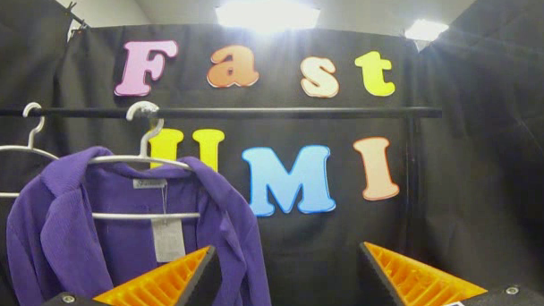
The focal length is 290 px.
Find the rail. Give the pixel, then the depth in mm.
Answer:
[293, 111], 403 mm

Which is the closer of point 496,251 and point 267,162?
point 496,251

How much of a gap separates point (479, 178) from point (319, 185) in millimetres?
574

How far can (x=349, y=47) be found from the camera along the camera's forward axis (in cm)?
132.3

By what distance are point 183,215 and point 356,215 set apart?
0.759 m

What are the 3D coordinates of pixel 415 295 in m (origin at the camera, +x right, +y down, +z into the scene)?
(0.058, 0.070, 0.095)

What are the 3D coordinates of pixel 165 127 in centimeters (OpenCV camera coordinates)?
(-43.7, -10.8, 110.8)

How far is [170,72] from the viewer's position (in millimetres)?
1184

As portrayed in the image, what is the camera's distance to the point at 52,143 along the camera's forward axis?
989 mm

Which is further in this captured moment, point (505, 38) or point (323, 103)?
point (323, 103)

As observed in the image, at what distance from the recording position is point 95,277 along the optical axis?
276 millimetres

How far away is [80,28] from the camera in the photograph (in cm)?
117.3

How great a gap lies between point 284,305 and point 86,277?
2.710 feet

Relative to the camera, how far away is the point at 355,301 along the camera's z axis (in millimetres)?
925

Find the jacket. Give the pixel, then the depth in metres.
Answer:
[69, 246], 0.256 metres

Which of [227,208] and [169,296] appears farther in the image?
[227,208]

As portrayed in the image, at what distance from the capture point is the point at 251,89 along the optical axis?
1204 mm

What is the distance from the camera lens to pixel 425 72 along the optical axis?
1.183 m

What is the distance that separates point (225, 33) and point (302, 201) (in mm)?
968
